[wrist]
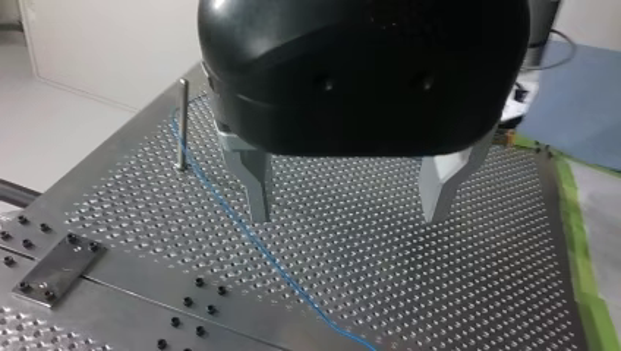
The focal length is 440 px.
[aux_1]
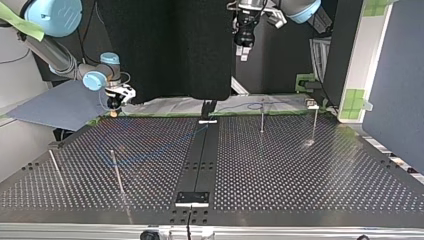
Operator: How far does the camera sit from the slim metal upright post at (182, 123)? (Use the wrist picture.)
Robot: about 65.6 cm
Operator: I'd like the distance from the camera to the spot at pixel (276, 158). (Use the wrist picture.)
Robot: about 78.4 cm
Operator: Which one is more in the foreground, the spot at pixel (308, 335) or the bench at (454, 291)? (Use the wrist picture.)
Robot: the spot at pixel (308, 335)
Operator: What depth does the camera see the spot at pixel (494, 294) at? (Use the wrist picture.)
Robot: about 65.9 cm
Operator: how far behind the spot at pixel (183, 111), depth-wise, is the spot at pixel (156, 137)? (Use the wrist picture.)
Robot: about 11.3 cm
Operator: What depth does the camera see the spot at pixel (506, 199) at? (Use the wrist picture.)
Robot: about 84.6 cm
